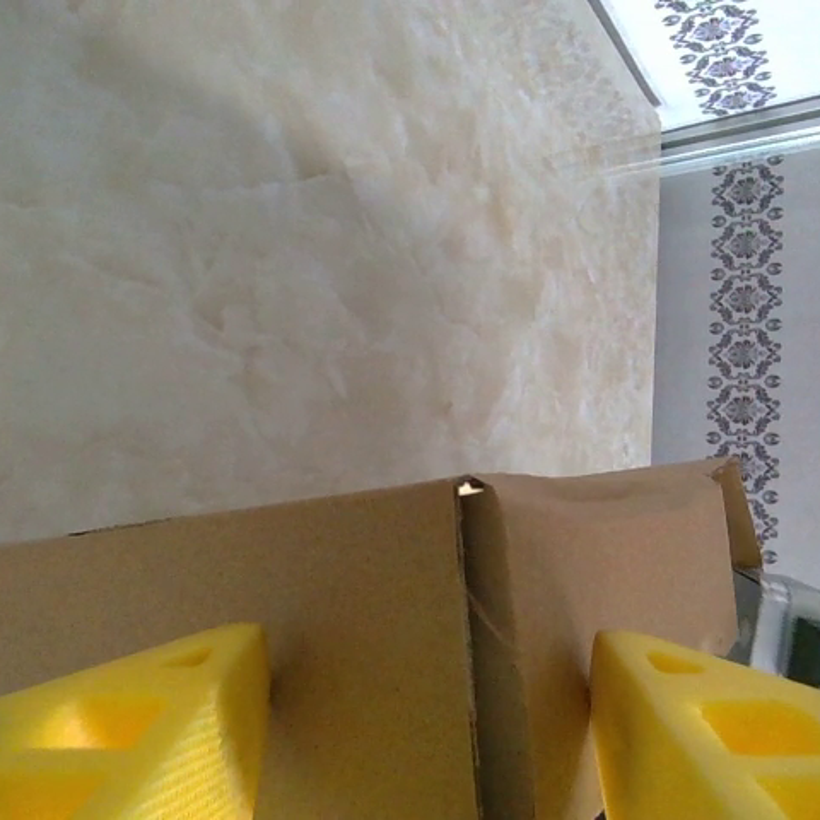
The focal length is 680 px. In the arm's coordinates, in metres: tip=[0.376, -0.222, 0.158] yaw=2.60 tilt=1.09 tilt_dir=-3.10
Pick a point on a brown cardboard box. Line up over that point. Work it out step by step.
Brown cardboard box: pixel (433, 614)
Where the gripper would land: (430, 661)
Offset right in the picture ≈ -0.012 m
Offset up in the picture ≈ 0.009 m
Picture right, in the arm's axes = (cos(yaw), sin(yaw)) = (cos(2.60), sin(2.60)) = (-0.857, 0.516)
Picture up, in the arm's axes = (-sin(yaw), cos(yaw)) = (-0.516, -0.857)
Move = offset right × picture right + offset up × picture up = -0.012 × (-0.857, 0.516) + 0.009 × (-0.516, -0.857) = (0.006, -0.014) m
New position = tip + move = (0.376, -0.222) + (0.006, -0.014) = (0.382, -0.236) m
Distance to move = √(0.006² + (-0.014)²) = 0.015 m
Already lined up (within 0.02 m)? 0.015 < 0.02, so yes
